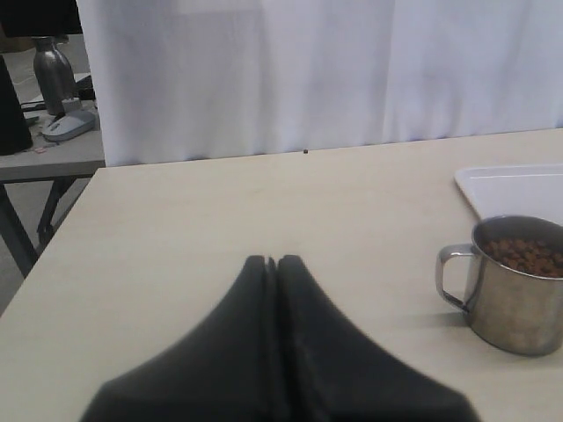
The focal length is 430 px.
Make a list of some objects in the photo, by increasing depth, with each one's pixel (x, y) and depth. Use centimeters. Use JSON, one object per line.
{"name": "stainless steel mug", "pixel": [515, 311], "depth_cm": 31.5}
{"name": "brown beans", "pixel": [535, 258], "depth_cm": 33.2}
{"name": "white tray", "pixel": [524, 190], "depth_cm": 54.0}
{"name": "white fabric partition", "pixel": [174, 80], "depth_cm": 60.7}
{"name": "black monitor", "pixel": [21, 18], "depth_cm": 75.7}
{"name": "gray computer mouse", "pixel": [74, 123], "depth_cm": 82.9}

